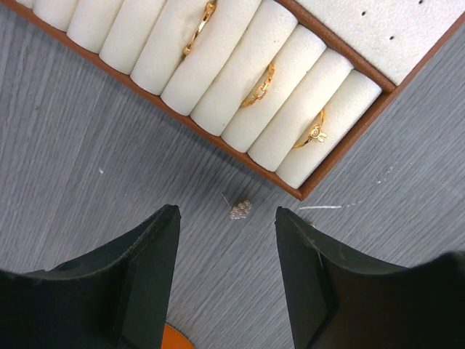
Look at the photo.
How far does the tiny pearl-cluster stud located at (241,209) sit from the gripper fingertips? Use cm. around 1.0 cm
